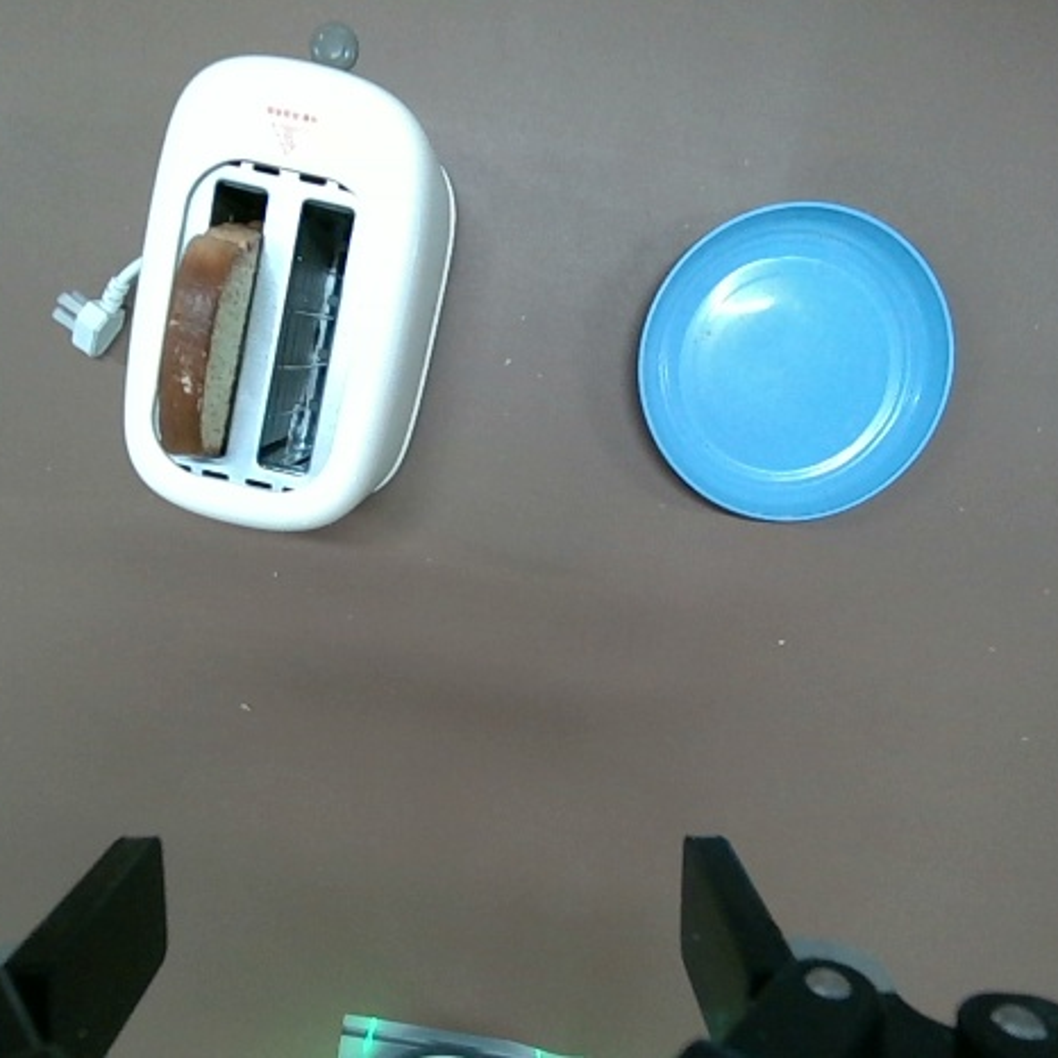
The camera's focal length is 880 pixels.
1. For a person standing where the camera is and facing the same way, which hand, left or right, is farther from the toaster?
right
2. For someone behind the camera facing the same way, is the toaster on their right-hand side?
no
3. If the camera panned left, would the blue plate at (x=795, y=371)'s distance from the centre of the view grow?
yes
